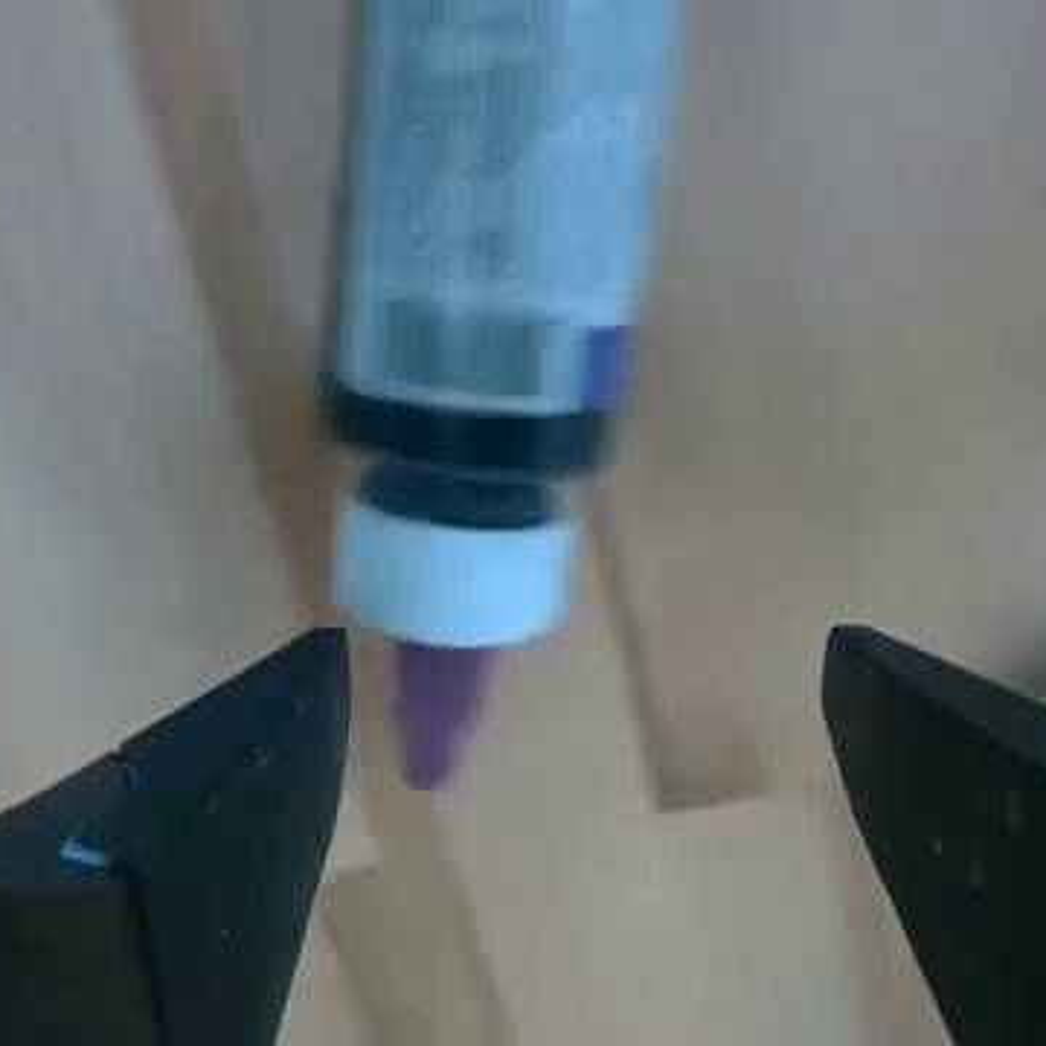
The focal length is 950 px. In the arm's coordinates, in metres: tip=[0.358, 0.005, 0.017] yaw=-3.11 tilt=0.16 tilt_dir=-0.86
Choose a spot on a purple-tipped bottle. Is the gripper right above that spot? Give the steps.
Purple-tipped bottle: at (512, 88)
Where the gripper would land: (613, 607)
Error right in the image ~ -0.010 m
Error up in the image ~ 0.062 m
Image right, in the arm's axes = (cos(yaw), sin(yaw)) = (cos(-3.11), sin(-3.11)) = (-1.000, -0.032)
Image up, in the arm's axes = (-sin(yaw), cos(yaw)) = (0.032, -1.000)
Move = error right * image right + error up * image up = -0.010 * (-1.000, -0.032) + 0.062 * (0.032, -1.000) = (0.012, -0.062) m
New position = tip + move = (0.358, 0.005) + (0.012, -0.062) = (0.370, -0.057) m
Length of the move = sqrt(0.012**2 + (-0.062)**2) = 0.063 m
Lined up (within 0.02 m)? 0.063 >= 0.02, so no
